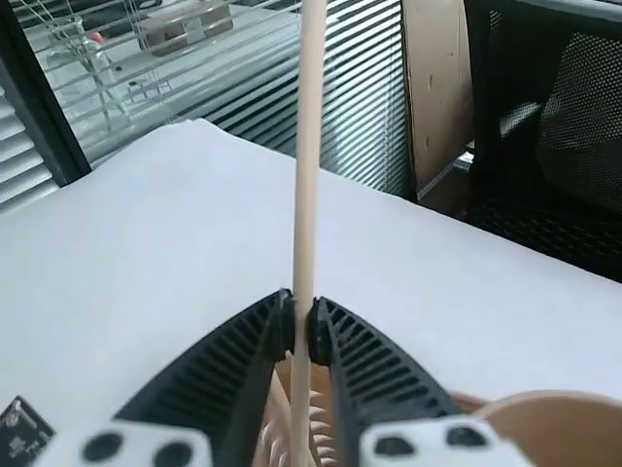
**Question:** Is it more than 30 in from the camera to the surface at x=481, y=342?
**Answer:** no

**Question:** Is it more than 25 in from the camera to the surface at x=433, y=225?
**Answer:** no

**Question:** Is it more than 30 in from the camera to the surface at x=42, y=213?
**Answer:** no

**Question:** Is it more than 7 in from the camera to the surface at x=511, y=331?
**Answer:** yes

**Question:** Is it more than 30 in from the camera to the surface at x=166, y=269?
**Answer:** no

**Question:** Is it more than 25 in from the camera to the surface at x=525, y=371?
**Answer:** no

